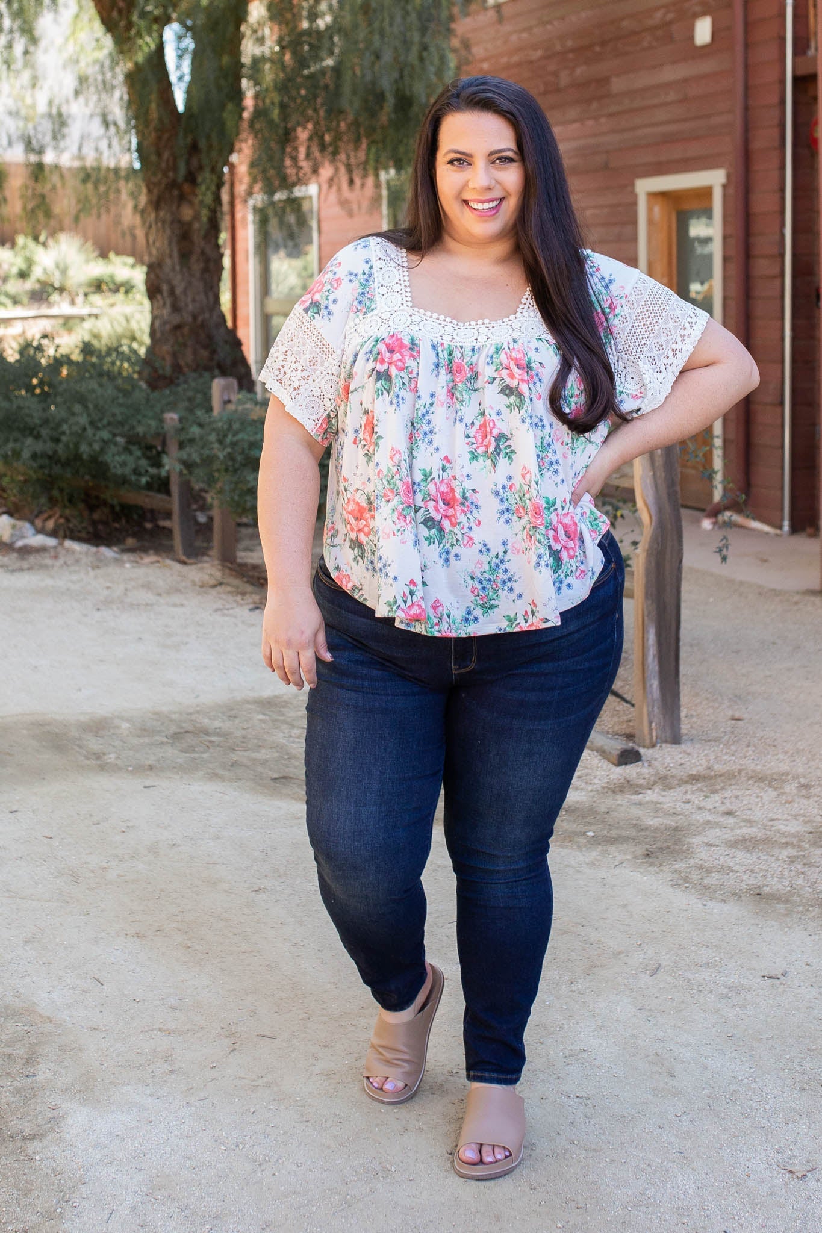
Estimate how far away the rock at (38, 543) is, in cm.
798.4
